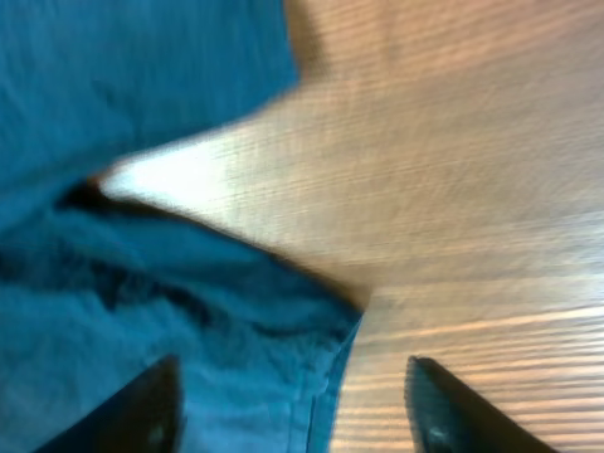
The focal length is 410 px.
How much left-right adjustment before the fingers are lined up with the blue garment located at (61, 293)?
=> 13.9 cm left
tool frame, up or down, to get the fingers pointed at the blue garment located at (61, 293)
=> down
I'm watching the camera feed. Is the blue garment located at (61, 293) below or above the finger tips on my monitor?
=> above
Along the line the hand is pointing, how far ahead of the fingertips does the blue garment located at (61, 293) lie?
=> roughly 12.1 cm
